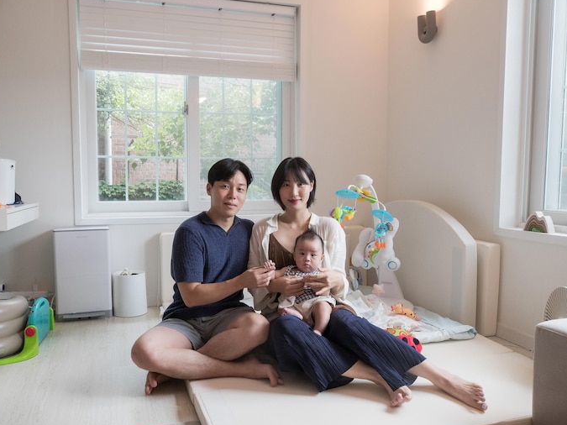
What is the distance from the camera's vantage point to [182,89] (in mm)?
3307

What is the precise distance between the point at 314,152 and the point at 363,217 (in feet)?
2.09

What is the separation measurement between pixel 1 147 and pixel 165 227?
1.10m

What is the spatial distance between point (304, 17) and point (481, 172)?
5.38ft

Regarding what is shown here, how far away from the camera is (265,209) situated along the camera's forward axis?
353cm

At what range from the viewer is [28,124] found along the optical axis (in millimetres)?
2861

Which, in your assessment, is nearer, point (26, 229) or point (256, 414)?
point (256, 414)

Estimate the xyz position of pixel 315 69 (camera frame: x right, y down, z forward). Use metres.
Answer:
(0.23, -1.02, 3.47)

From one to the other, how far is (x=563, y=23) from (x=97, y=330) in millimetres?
2901

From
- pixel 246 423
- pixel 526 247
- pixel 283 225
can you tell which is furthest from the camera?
pixel 526 247

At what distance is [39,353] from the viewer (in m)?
2.28

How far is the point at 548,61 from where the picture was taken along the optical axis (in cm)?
250

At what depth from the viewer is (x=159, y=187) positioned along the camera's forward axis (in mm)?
3321

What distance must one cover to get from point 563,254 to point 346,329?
1.18 metres

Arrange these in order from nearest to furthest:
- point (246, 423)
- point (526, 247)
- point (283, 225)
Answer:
point (246, 423)
point (283, 225)
point (526, 247)

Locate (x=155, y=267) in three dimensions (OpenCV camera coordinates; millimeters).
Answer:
(-856, 369, 3173)

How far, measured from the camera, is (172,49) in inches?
123

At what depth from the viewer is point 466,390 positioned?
172 cm

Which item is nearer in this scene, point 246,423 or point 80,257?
point 246,423

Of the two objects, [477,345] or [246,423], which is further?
[477,345]

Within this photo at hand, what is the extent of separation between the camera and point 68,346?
2.39 meters

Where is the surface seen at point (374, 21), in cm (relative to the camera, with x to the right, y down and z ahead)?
(66, -140, 360)

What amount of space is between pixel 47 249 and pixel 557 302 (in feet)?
8.98
